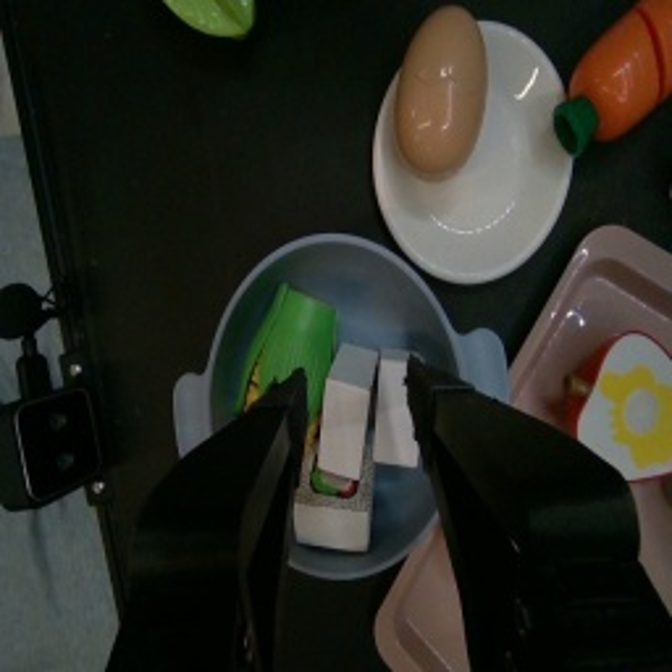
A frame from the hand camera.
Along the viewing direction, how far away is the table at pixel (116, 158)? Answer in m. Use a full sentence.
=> Relative to the camera, the table at pixel (116, 158) sits at a depth of 0.275 meters.
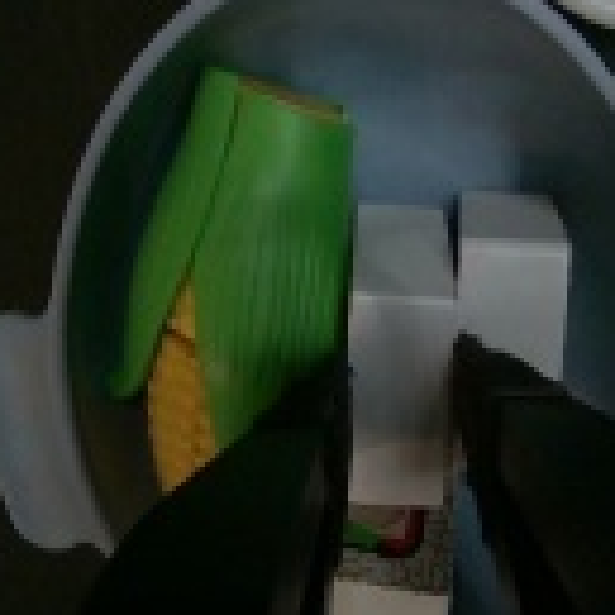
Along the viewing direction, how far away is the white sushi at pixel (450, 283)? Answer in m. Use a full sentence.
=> Relative to the camera, the white sushi at pixel (450, 283) sits at a depth of 0.153 meters.
